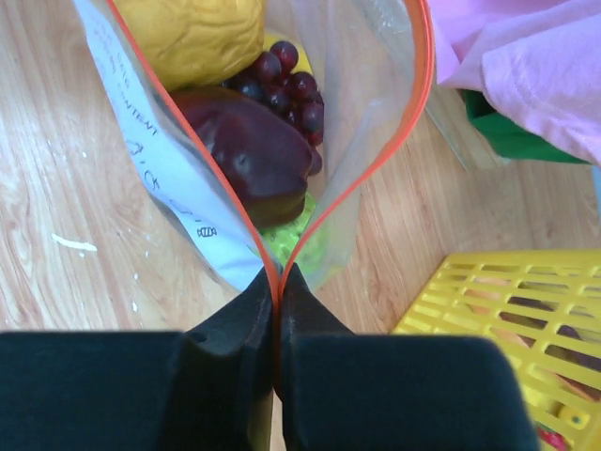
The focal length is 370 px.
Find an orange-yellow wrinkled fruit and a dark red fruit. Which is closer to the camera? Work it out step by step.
Orange-yellow wrinkled fruit: at (194, 41), depth ≈ 16.4 cm
Dark red fruit: at (283, 49), depth ≈ 21.8 cm
Compare the depths: 16.4 < 21.8
Closer: orange-yellow wrinkled fruit
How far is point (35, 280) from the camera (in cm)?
28.9
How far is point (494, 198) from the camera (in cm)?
42.6
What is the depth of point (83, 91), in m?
0.293
